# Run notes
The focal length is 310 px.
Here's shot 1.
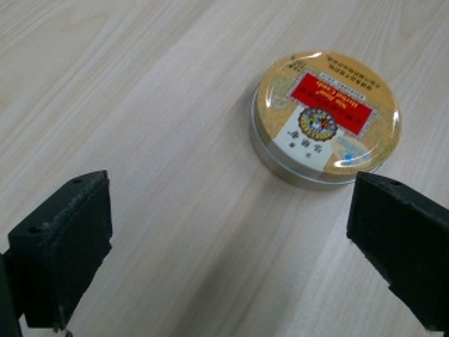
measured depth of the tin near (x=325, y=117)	14.7 cm
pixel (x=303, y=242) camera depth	14.8 cm
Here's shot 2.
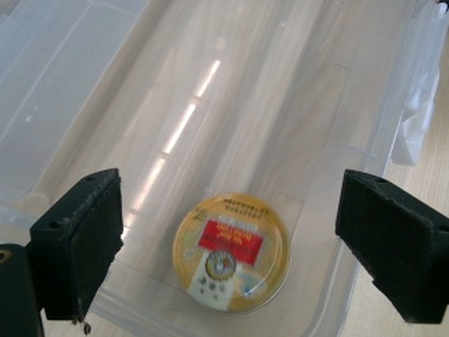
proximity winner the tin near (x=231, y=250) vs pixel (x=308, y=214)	the tin near (x=231, y=250)
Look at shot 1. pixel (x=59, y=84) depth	16.4 cm
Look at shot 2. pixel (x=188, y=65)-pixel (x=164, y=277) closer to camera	pixel (x=164, y=277)
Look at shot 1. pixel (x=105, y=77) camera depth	16.9 cm
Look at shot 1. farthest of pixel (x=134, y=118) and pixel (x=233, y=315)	pixel (x=134, y=118)
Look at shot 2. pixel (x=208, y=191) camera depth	22.7 cm
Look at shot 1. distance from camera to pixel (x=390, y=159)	17.1 cm
